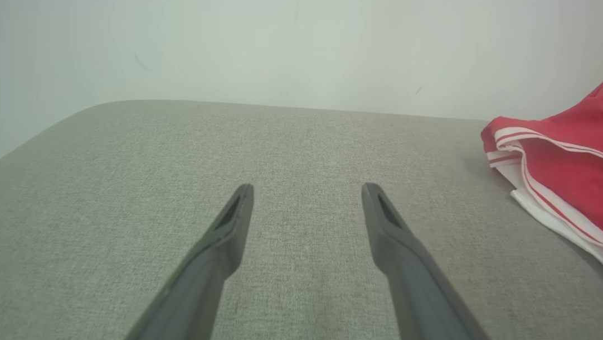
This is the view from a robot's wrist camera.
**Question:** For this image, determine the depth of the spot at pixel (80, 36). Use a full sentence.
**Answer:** The spot at pixel (80, 36) is at a depth of 531 mm.

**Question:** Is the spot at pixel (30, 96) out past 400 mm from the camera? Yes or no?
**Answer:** yes

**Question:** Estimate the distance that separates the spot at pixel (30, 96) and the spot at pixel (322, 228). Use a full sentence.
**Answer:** Measured in 3D, the distance from the spot at pixel (30, 96) to the spot at pixel (322, 228) is 756 mm.

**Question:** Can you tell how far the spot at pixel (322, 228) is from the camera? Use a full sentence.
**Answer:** The z-distance from the camera to the spot at pixel (322, 228) is 212 mm.

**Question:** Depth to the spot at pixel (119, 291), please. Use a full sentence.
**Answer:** The camera sees the spot at pixel (119, 291) at a depth of 166 mm.

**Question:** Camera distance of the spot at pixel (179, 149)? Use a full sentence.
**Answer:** The spot at pixel (179, 149) lies at roughly 296 mm from the camera.

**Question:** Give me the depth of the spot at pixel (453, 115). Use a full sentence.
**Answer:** Measured from the camera, the spot at pixel (453, 115) is 622 mm away.

